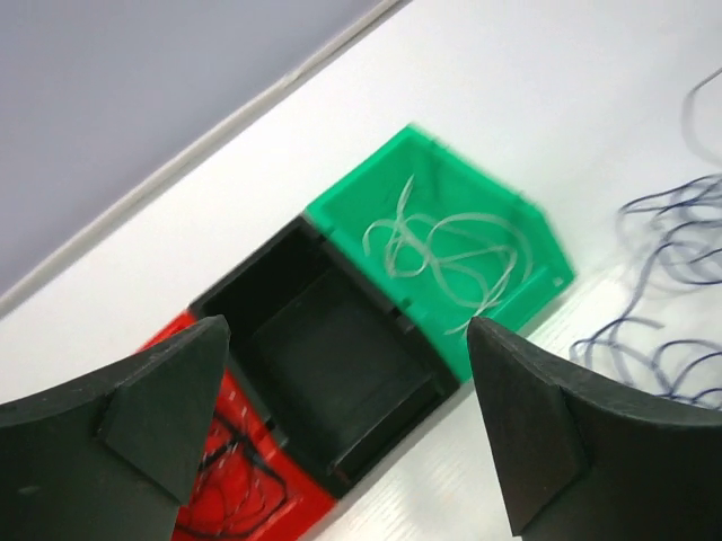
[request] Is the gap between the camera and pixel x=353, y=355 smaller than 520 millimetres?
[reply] Yes.
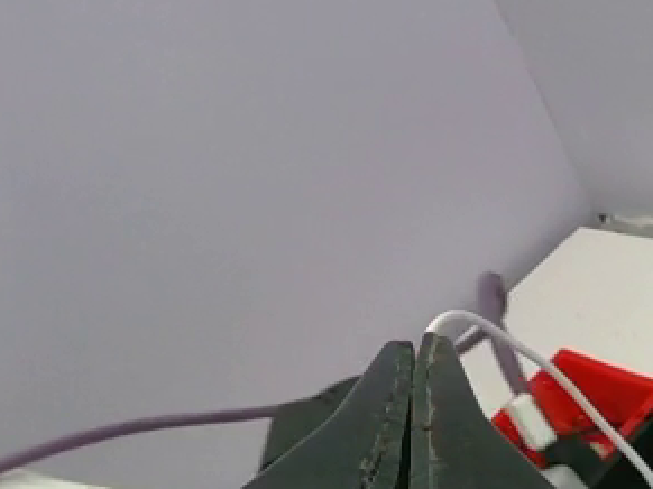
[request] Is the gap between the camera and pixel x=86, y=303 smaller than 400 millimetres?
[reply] No.
